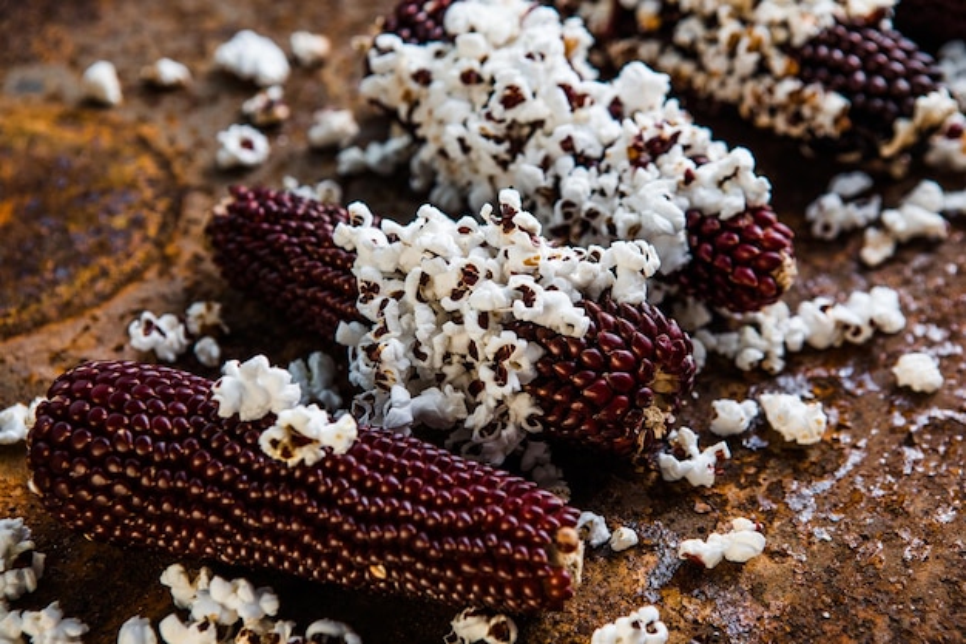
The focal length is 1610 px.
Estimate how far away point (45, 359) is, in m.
0.469
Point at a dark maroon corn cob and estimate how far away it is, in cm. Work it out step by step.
Position in the image: (283, 510)
Edges: (33, 431), (570, 575)
Span in the image = sqrt((570 - 33)^2 + (575 - 431)^2) = 556 px
True span: about 13.5 cm
Depth = focal length * true span / span in the image = 1610 * 13.5 / 556 = 39.1 cm
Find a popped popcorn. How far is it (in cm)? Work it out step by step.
Position in the image: (726, 545)
Edges: (678, 555), (764, 536)
Span in the image = sqrt((764 - 678)^2 + (555 - 536)^2) = 88 px
True span: about 2.3 cm
Depth = focal length * true span / span in the image = 1610 * 2.3 / 88 = 42.1 cm
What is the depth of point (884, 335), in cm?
46.7
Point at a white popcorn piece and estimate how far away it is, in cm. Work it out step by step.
Position in the image: (307, 434)
Edges: (258, 440), (357, 428)
Span in the image = sqrt((357 - 258)^2 + (440 - 428)^2) = 100 px
True span: about 2.4 cm
Depth = focal length * true span / span in the image = 1610 * 2.4 / 100 = 38.6 cm
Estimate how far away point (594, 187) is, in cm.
44.7
